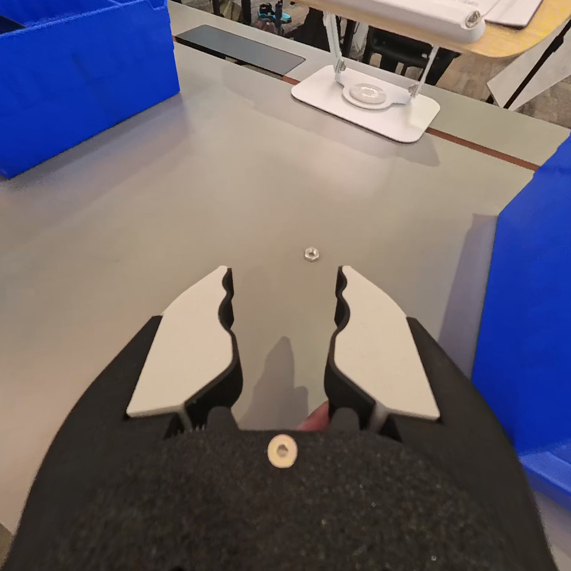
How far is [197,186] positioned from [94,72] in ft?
0.560

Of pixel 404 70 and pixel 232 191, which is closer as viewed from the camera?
pixel 232 191

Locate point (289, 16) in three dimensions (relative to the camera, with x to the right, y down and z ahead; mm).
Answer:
(41, -2931, 2613)

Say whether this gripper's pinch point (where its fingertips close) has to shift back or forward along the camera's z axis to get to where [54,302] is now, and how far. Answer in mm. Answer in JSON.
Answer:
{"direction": "forward", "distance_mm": 57}

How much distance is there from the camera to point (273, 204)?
27.7cm

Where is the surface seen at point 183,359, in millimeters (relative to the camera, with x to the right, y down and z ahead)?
(-31, 23, 73)

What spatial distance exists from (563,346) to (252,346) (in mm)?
188

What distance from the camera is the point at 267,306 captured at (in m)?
0.214

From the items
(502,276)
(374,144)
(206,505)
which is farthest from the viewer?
(374,144)

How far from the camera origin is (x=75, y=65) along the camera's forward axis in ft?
0.843

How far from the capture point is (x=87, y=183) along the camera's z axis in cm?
27.0

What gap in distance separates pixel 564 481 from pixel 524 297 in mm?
111

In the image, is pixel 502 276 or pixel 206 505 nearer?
pixel 206 505

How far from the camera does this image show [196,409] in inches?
2.50

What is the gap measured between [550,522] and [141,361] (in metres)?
0.263

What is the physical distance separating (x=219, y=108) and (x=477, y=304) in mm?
431

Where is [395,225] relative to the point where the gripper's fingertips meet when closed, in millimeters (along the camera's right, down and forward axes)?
(127, -60, 132)

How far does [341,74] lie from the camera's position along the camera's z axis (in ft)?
1.426

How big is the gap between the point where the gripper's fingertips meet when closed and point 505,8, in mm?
346

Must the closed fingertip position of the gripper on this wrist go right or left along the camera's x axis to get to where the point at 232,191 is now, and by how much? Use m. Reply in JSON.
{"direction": "left", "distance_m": 0.062}

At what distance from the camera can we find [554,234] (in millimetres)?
176

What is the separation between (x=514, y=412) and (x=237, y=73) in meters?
0.582

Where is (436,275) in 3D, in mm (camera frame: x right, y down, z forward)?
(154, -10, 244)

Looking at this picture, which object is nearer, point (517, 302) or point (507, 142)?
point (517, 302)

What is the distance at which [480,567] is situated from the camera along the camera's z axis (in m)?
0.036

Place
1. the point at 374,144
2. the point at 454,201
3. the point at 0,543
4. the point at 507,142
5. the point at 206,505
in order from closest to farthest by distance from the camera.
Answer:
the point at 206,505
the point at 0,543
the point at 454,201
the point at 374,144
the point at 507,142

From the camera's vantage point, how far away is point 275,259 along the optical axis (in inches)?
9.44
